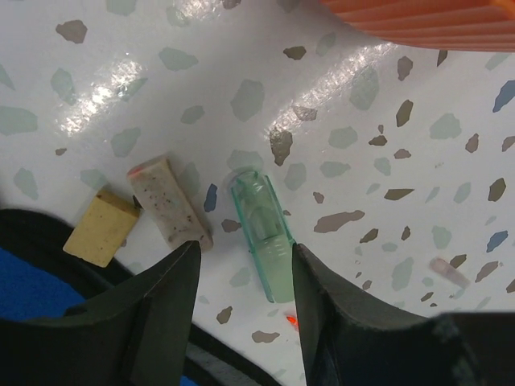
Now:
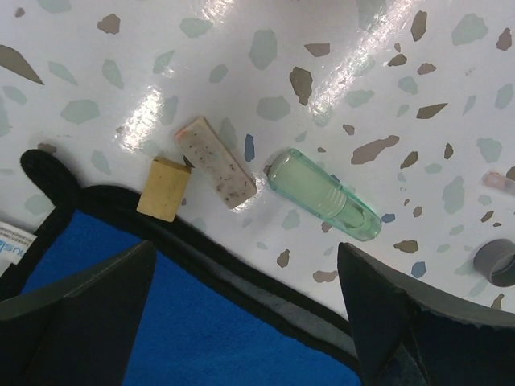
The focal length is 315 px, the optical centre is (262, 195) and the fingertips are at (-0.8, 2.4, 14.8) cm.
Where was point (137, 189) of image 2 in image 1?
[68, 221]
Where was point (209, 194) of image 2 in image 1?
[156, 239]
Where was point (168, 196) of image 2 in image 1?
[107, 238]
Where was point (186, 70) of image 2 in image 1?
[156, 103]
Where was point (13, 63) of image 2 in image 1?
out of view
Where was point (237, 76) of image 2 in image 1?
[213, 122]
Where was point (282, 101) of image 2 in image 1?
[256, 157]
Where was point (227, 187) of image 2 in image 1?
[180, 239]
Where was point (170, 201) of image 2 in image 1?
[107, 245]
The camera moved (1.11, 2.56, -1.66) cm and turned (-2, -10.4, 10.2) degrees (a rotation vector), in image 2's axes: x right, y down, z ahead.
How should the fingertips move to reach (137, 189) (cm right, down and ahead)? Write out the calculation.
Same point in image 1: (68, 221)
Lens distortion: small
With the camera's turn undone = (68, 221) rotated by (2, 10.4, -10.2) degrees = (146, 234)
Disparity in y = 234 - 189 = 45 px
Pixels from centre = 234 - 195 = 39 px
Depth = (focal length * move down - pixels from centre * move ahead) / disparity = (315 * 2.56 - 39 * (-1.66)) / 45 = (806.4 - (-64.74)) / 45 = 871.14 / 45 = 19.4 cm
Right of the camera = (x - centre x) * depth / focal length = (137 - 262) * 19.4 / 315 = -7.7 cm
Down from the camera = (y - centre y) * depth / focal length = (189 - 195) * 19.4 / 315 = -0.4 cm
From the fingertips = (right, down, depth) - fingertips = (-7.7, -0.4, 19.4) - (-0.8, 2.4, 14.8) = (-6.9, -2.8, 4.6) cm
Would the fingertips close on that exact spot? no
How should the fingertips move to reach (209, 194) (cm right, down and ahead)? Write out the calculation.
Same point in image 1: (156, 239)
Lens distortion: small
With the camera's turn undone = (156, 239) rotated by (2, 10.4, -10.2) degrees = (225, 239)
Disparity in y = 239 - 194 = 45 px
Pixels from centre = 239 - 195 = 44 px
Depth = (focal length * move down - pixels from centre * move ahead) / disparity = (315 * 2.56 - 44 * (-1.66)) / 45 = (806.4 - (-73.04)) / 45 = 879.44 / 45 = 19.5 cm
Right of the camera = (x - centre x) * depth / focal length = (209 - 262) * 19.5 / 315 = -3.3 cm
Down from the camera = (y - centre y) * depth / focal length = (194 - 195) * 19.5 / 315 = -0.1 cm
From the fingertips = (right, down, depth) - fingertips = (-3.3, -0.1, 19.5) - (-0.8, 2.4, 14.8) = (-2.5, -2.5, 4.7) cm
Would the fingertips close on that exact spot? no
